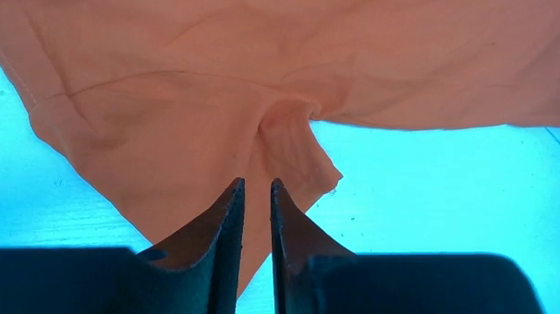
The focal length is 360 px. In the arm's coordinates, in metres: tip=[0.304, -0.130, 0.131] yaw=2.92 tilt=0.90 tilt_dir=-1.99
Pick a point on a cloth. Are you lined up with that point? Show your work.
Cloth: at (172, 54)
Where the gripper would land, going straight down: (221, 183)
Offset right in the picture ≈ -0.036 m
Offset up in the picture ≈ 0.091 m
Picture right, in the arm's axes = (cos(yaw), sin(yaw)) = (cos(2.92), sin(2.92)) = (-0.976, 0.220)
Picture up, in the arm's axes = (-sin(yaw), cos(yaw)) = (-0.220, -0.976)
Move = offset right · picture right + offset up · picture up = -0.036 · (-0.976, 0.220) + 0.091 · (-0.220, -0.976) = (0.015, -0.097) m
Target = tip + move = (0.304, -0.130) + (0.015, -0.097) = (0.319, -0.227) m
Length of the move = √(0.015² + (-0.097)²) = 0.098 m
Lined up (within 0.02 m)? 0.098 ≥ 0.02, so no
